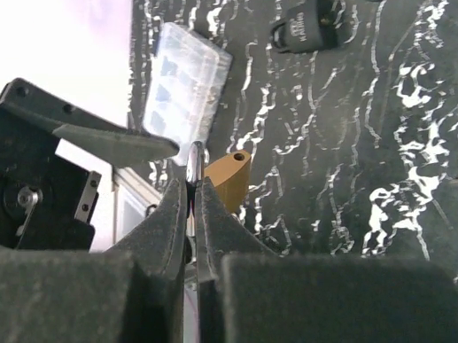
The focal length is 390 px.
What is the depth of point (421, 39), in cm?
36.0
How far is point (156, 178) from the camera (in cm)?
79.2
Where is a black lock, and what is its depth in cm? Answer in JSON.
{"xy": [302, 33], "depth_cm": 43.2}
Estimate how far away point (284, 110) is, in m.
0.50
